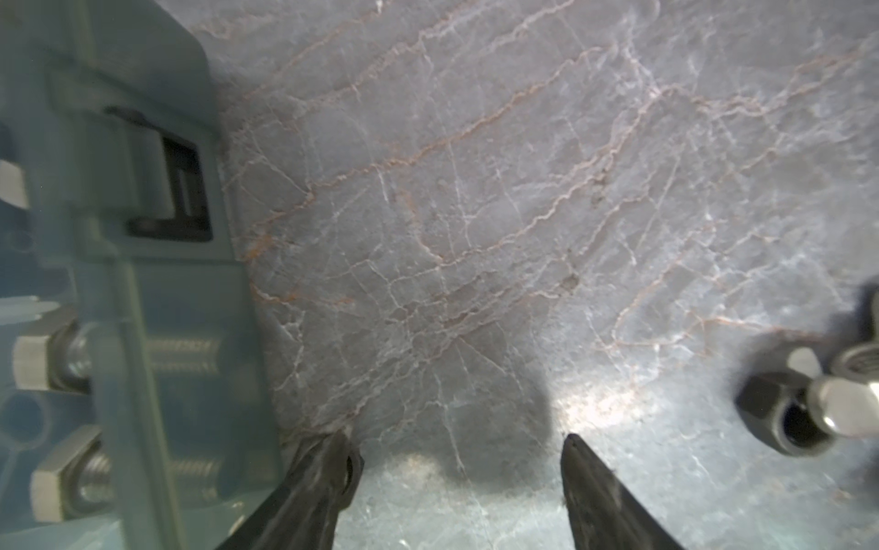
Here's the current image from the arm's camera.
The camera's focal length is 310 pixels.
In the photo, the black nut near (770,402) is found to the right of the gripper.
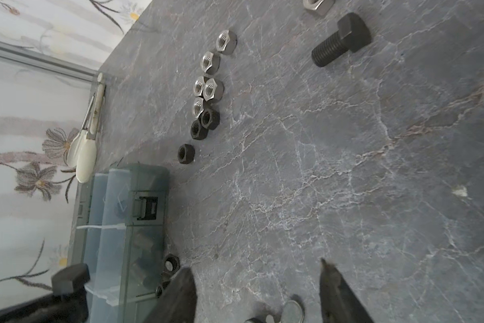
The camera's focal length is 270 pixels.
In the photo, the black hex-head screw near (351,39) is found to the right of the gripper.
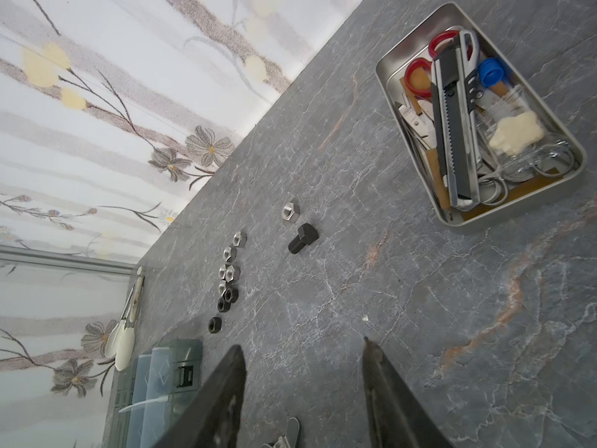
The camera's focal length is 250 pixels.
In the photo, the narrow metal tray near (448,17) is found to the right of the gripper.
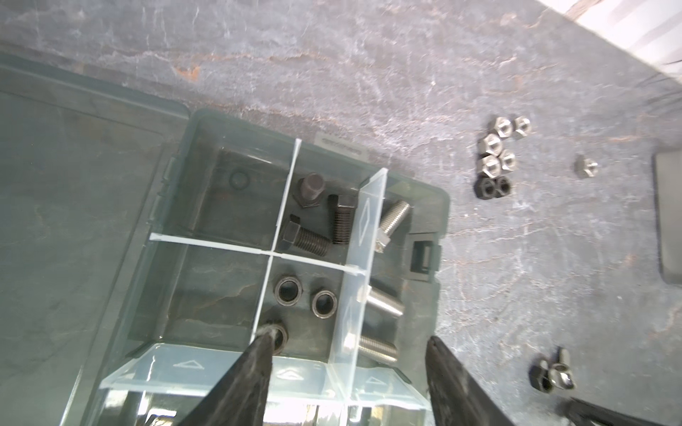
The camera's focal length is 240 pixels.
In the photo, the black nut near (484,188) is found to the right of the gripper.
